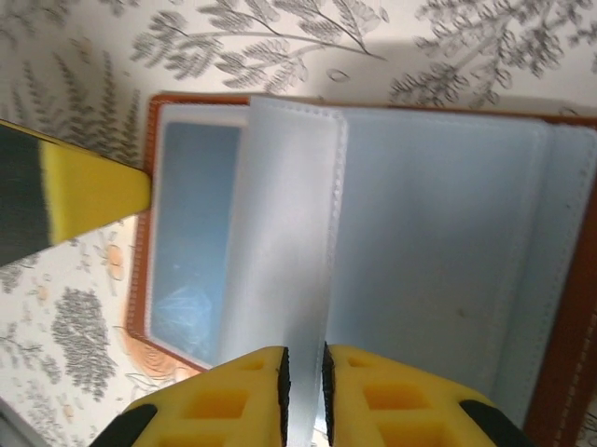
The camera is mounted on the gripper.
The distance between the camera and the light-blue panel at pixel <191, 224> comes out to 13.7 centimeters.
Between the open card holder at pixel <438, 234> and pixel <206, 358>, the one lying at greater depth is pixel <206, 358>.
The real-world distance between the light-blue panel at pixel <191, 224> and the open card holder at pixel <438, 234> is approximately 8.8 centimeters.
Comparing how far pixel <202, 74> and pixel <315, 206> are from the camera, the nearer is pixel <315, 206>.
The camera depth at pixel <368, 281> is 10.5 centimeters.
In camera coordinates, pixel <511, 414> has a depth of 9.2 centimeters.
Relative to the camera, pixel <240, 142> sits at a depth of 12.3 centimeters.
The vector from pixel <240, 142> to pixel <368, 281> has a length of 6.2 centimeters.
